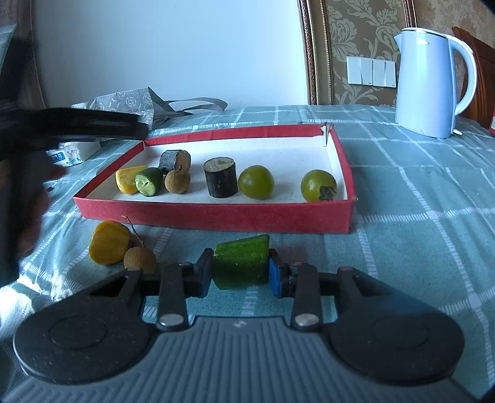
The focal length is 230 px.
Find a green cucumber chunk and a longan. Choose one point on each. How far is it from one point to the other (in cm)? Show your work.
Green cucumber chunk: pixel (241, 262), depth ≈ 12.5 cm
Longan: pixel (139, 259), depth ≈ 16.3 cm
Offset in the image plane ≈ 7.9 cm
Depth offset = 16.3 - 12.5 = 3.8 cm
Straight-line distance = sqrt(offset in the image plane^2 + depth offset^2) = sqrt(7.9^2 + 3.8^2) = 8.8 cm
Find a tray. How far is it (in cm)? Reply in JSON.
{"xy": [217, 214], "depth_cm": 19.1}
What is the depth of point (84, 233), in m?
0.233
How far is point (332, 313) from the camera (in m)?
0.118
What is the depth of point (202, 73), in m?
0.708
